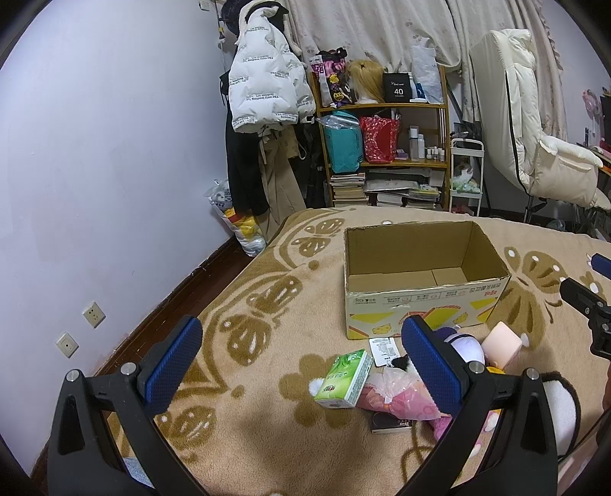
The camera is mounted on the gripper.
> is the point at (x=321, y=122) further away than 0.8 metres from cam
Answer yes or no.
Yes.
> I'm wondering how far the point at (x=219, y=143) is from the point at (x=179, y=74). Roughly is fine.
Approximately 0.51 metres.
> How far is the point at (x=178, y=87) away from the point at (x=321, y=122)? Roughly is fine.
Approximately 0.80 metres.
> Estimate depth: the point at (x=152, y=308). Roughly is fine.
Approximately 0.98 metres.
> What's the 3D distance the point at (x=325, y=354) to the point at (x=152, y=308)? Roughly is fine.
Approximately 1.03 metres.
